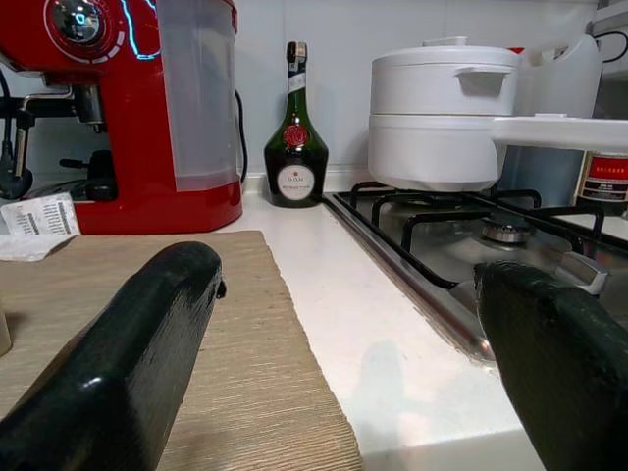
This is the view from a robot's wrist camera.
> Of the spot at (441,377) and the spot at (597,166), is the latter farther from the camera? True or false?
true
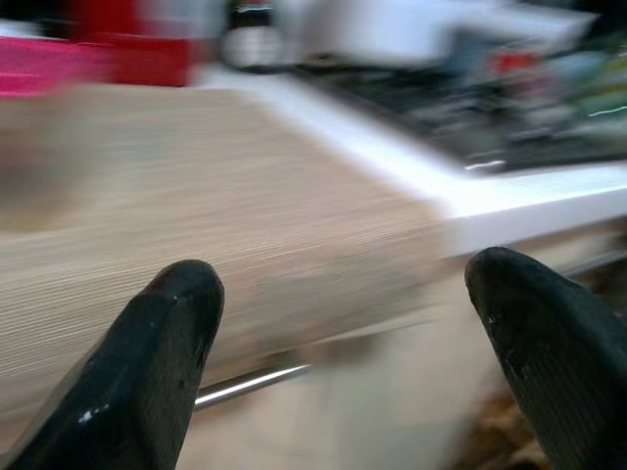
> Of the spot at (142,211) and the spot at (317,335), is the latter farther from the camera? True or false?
true
